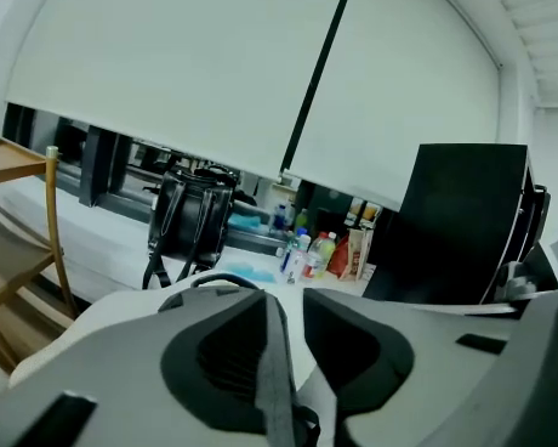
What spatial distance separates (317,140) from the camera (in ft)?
2.141

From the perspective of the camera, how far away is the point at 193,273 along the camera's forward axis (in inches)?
22.64

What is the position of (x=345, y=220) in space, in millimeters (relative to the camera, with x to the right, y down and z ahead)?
(456, -14, 1223)

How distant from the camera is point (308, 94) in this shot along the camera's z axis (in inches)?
23.02

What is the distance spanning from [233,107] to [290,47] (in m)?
0.331

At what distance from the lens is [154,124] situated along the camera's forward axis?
52.8cm

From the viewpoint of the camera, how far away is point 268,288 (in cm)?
53.0

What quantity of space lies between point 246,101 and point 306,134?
25.4cm

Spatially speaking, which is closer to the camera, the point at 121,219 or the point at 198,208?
the point at 198,208

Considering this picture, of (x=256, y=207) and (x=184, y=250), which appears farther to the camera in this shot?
(x=256, y=207)

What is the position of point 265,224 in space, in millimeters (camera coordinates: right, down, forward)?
(-95, 5, 1252)

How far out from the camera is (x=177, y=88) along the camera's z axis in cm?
49.8

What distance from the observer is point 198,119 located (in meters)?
0.553

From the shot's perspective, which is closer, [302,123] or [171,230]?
[171,230]

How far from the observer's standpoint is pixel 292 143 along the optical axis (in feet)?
2.117

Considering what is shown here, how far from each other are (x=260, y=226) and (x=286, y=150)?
639mm

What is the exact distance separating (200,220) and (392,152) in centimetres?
85.7

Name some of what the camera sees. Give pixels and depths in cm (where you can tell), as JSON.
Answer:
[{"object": "black bag", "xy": [191, 219], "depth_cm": 57.3}, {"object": "dark panel", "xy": [465, 224]}]
